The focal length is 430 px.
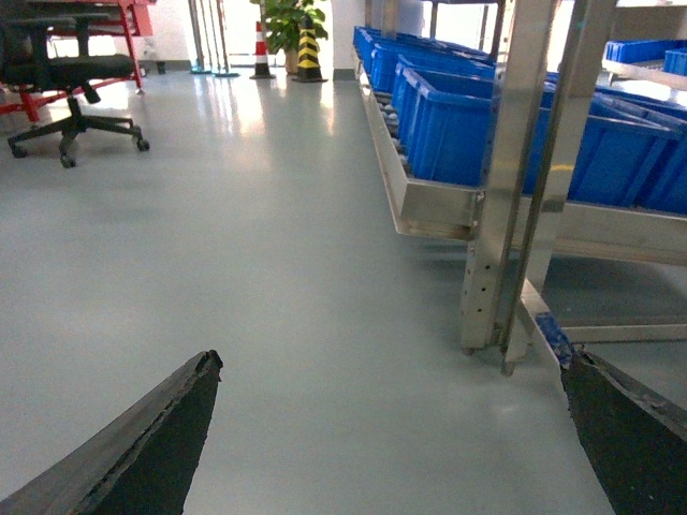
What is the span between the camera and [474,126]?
75.6cm

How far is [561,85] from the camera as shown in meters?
0.612

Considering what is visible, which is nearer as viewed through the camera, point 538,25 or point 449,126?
point 538,25

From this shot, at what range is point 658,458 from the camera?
0.235 feet

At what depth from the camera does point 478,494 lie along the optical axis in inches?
25.87

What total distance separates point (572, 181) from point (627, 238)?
0.158 metres

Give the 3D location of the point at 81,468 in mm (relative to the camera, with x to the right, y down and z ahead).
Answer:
(-42, 32, 68)

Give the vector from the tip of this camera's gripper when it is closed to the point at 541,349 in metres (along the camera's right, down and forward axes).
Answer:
(0.298, 0.109, 0.583)

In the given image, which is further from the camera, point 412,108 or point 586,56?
point 412,108

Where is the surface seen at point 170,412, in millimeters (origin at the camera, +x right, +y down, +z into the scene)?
(-34, 28, 81)

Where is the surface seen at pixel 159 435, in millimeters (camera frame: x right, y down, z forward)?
(-35, 31, 78)

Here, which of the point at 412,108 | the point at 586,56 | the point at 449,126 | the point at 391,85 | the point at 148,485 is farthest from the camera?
the point at 391,85

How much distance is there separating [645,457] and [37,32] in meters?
2.397

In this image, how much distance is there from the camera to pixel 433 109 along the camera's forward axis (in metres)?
0.752

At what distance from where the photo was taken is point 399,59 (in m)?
1.285

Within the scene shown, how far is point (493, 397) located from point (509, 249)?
0.945 ft

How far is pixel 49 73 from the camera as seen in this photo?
1.871 m

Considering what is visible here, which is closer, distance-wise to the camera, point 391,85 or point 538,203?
point 538,203

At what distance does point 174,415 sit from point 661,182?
1.020 m

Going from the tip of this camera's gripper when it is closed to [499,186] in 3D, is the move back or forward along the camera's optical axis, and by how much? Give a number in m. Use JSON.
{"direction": "forward", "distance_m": 0.613}

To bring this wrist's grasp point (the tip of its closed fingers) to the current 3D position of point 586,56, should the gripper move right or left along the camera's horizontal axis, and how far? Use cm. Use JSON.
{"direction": "right", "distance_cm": 30.4}

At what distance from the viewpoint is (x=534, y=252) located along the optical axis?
2.355 ft

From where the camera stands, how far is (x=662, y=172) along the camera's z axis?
834 mm

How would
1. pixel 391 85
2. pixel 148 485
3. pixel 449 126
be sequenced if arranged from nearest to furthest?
1. pixel 148 485
2. pixel 449 126
3. pixel 391 85

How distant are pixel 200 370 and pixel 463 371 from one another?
85.3 cm

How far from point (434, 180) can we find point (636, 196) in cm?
44.0

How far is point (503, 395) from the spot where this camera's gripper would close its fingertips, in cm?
81.6
